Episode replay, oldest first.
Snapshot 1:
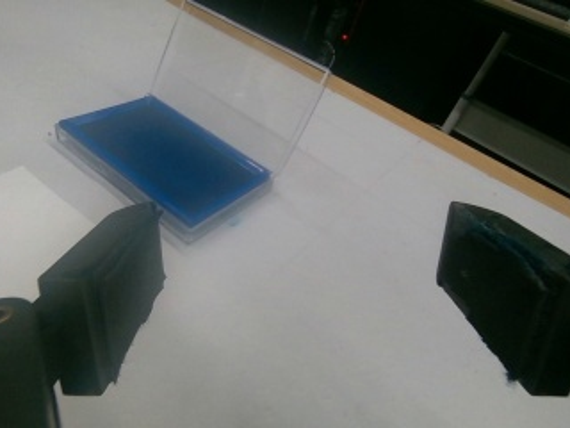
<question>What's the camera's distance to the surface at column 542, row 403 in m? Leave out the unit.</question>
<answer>0.220</answer>
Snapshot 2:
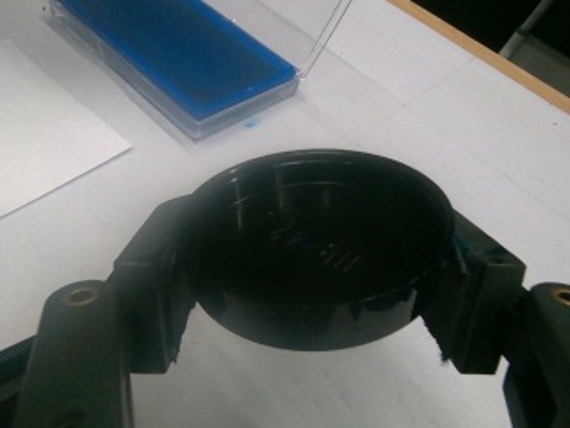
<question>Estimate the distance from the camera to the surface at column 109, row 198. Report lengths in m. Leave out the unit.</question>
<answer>0.168</answer>
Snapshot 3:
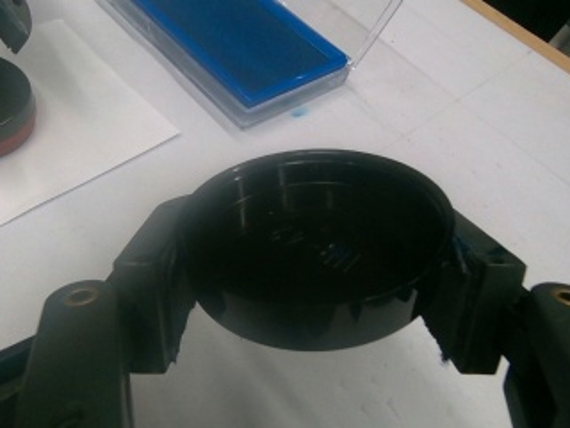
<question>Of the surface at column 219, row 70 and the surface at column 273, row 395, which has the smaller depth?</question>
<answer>surface at column 273, row 395</answer>
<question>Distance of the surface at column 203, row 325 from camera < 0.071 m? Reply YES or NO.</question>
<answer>NO</answer>
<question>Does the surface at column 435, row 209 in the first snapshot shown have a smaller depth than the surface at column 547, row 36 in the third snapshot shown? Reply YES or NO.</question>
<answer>YES</answer>
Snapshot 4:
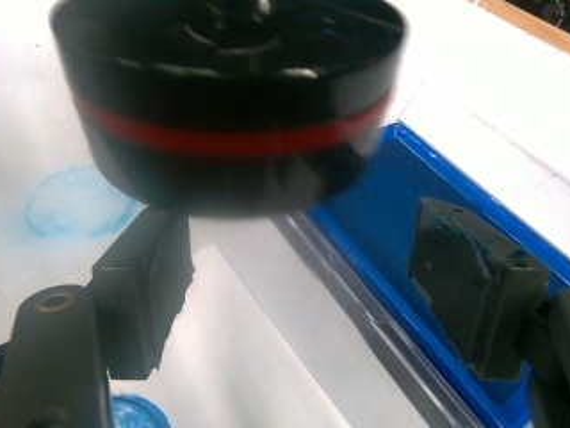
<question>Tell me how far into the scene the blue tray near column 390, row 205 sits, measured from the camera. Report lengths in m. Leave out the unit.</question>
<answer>0.177</answer>
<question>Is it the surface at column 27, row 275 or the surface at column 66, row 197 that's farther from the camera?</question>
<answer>surface at column 66, row 197</answer>
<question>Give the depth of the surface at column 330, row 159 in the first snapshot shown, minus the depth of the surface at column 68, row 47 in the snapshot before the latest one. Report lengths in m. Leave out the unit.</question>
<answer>0.153</answer>
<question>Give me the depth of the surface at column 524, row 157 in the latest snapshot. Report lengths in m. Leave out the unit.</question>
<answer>0.236</answer>
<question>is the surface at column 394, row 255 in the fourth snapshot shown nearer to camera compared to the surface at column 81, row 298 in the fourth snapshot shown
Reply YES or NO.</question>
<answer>NO</answer>
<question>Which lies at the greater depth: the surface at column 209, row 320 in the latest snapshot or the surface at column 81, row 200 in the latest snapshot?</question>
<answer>surface at column 81, row 200 in the latest snapshot</answer>
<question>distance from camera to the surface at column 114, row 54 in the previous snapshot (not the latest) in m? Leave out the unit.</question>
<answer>0.207</answer>
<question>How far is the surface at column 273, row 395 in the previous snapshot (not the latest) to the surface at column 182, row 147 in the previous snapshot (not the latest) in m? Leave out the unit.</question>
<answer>0.115</answer>
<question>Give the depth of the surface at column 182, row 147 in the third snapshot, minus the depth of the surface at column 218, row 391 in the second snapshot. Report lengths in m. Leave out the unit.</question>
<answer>0.049</answer>
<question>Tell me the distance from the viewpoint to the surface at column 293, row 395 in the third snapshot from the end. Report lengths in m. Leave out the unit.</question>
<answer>0.140</answer>
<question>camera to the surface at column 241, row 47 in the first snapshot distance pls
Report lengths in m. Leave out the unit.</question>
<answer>0.291</answer>
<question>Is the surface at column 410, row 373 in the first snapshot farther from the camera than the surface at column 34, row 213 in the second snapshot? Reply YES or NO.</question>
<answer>YES</answer>
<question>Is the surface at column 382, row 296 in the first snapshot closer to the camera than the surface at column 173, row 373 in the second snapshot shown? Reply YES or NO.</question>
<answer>NO</answer>
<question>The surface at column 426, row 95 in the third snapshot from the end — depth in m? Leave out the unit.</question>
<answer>0.303</answer>
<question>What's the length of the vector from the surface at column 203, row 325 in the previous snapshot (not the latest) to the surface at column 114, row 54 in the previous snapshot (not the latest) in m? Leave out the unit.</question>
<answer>0.158</answer>
